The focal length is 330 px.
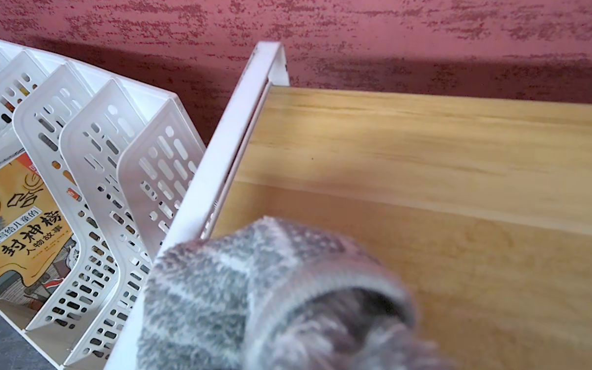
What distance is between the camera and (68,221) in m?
0.40

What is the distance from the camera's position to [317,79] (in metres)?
0.39

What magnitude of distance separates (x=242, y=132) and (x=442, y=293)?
9.2 cm

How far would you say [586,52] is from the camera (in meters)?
0.29

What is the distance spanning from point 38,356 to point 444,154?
1.954ft

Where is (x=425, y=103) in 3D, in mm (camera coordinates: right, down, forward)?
(60, -35, 160)

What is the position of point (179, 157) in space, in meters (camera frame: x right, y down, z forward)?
(-0.114, -0.024, 0.317)

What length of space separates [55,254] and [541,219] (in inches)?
20.66

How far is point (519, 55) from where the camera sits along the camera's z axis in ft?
1.00

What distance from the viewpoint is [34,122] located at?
0.34 metres

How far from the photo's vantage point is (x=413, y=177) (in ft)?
0.46

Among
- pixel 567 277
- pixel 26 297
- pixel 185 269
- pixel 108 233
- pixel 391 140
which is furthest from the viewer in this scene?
pixel 26 297

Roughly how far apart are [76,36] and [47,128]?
15.9cm

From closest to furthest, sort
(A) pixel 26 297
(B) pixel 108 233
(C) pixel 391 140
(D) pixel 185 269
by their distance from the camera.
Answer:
(D) pixel 185 269 → (C) pixel 391 140 → (B) pixel 108 233 → (A) pixel 26 297

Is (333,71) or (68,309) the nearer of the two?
(333,71)

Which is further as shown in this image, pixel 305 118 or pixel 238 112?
pixel 305 118

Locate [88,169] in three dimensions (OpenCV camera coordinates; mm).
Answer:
(-208, -14, 319)

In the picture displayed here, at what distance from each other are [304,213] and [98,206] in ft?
0.97

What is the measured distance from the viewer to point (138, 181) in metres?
0.28

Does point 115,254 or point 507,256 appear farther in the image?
point 115,254

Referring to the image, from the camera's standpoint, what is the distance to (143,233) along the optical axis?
30.2 cm

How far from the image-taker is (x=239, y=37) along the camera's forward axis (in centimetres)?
36.8

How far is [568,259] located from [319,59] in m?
0.30
